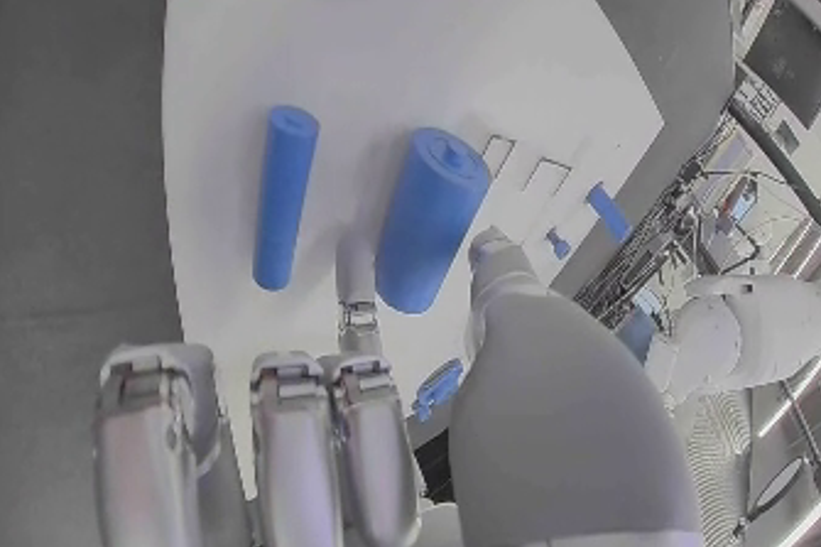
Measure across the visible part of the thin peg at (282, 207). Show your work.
True span ≈ 5.2 cm
Edges: (272, 291), (295, 108)
Span in the image = √((295 − 272)² + (291 − 108)²) = 184 px
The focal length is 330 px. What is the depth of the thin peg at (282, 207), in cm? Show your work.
Distance = focal length × true span ÷ span in the image = 330 × 5.2 ÷ 184 = 9.3 cm
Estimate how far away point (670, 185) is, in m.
0.53
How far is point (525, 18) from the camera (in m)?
0.11
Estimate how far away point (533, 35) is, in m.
0.12
